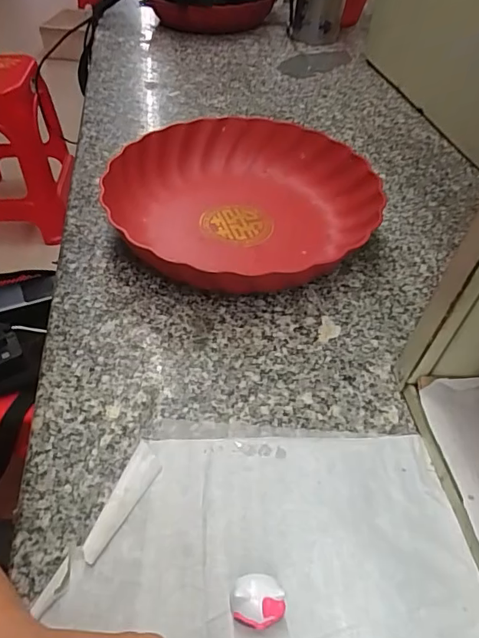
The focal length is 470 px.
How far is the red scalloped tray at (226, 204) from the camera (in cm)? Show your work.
Endpoints: (100, 201), (386, 201)
True size ≈ 26.5 cm
Size in the image = 386 - 100 = 286 px
Depth = focal length · true size / size in the image = 470 · 26.5 / 286 = 43.5 cm
